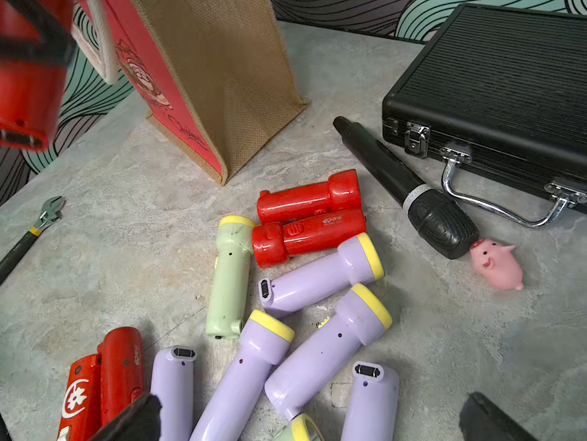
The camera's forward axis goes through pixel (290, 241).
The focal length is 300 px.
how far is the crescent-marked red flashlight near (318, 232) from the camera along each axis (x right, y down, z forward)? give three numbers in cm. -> (1.6, -0.5, 32.6)
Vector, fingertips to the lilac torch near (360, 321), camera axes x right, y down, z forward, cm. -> (4.8, 1.5, 16.5)
